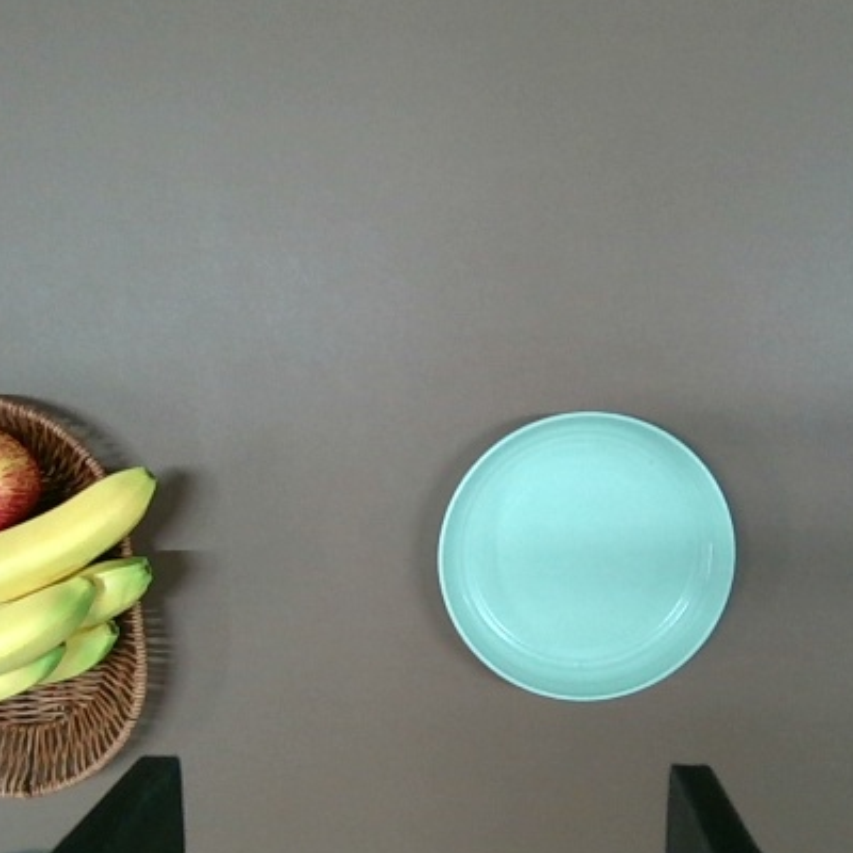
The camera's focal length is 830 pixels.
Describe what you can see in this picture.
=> A round turquoise plate sits empty on a grey surface, with a wicker basket of bananas and a red apple at the left and two dark gripper fingers at the bottom edge.
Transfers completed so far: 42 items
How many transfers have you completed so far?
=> 42 items
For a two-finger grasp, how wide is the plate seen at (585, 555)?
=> 20.1 cm
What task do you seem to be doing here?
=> Probably moving fruit onto the plate
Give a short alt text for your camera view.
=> Fruit basket and turquoise plate
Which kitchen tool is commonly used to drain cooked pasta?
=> A colander
